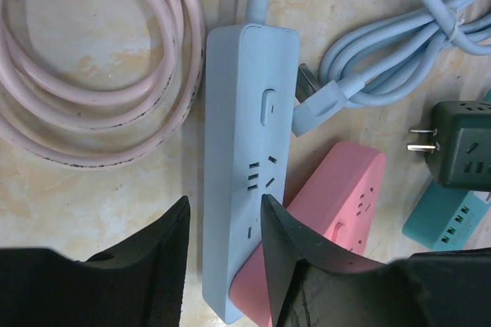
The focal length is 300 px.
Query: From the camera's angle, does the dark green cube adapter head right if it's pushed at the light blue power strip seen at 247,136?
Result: no
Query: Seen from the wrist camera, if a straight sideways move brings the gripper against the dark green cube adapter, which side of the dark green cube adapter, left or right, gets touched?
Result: left
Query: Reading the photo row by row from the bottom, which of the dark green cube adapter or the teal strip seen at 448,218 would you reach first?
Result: the teal strip
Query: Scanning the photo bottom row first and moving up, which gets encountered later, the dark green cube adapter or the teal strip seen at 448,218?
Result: the dark green cube adapter
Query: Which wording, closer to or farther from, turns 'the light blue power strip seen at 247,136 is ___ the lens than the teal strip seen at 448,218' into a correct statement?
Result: closer to
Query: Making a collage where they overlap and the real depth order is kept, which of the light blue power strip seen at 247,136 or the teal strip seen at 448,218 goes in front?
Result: the light blue power strip
